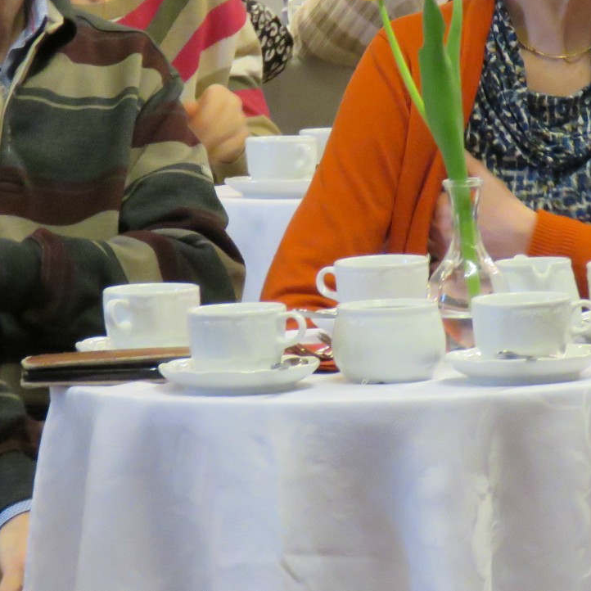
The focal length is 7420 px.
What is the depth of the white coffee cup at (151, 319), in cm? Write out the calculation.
Edges: (103, 303), (199, 303)
Actual size ≈ 8.6 cm
Size in pixels = 199 - 103 = 96 px
Distance from the camera = focal length * actual size / size in pixels = 7420 * 8.6 / 96 = 664.7 cm
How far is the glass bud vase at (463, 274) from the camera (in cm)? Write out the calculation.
Edges: (442, 198), (474, 341)
Actual size ≈ 13.1 cm
Size in pixels = sqrt((474 - 442)^2 + (341 - 198)^2) = 147 px
Distance from the camera = focal length * actual size / size in pixels = 7420 * 13.1 / 147 = 661.2 cm
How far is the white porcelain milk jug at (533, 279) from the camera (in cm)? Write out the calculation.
Edges: (498, 270), (575, 277)
Actual size ≈ 6.8 cm
Size in pixels = sqrt((575 - 498)^2 + (277 - 270)^2) = 77 px
Distance from the camera = focal length * actual size / size in pixels = 7420 * 6.8 / 77 = 655.3 cm
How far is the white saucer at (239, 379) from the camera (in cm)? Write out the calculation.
Edges: (160, 373), (315, 371)
Actual size ≈ 13.5 cm
Size in pixels = sqrt((315 - 160)^2 + (373 - 371)^2) = 155 px
Distance from the camera = focal length * actual size / size in pixels = 7420 * 13.5 / 155 = 646.3 cm
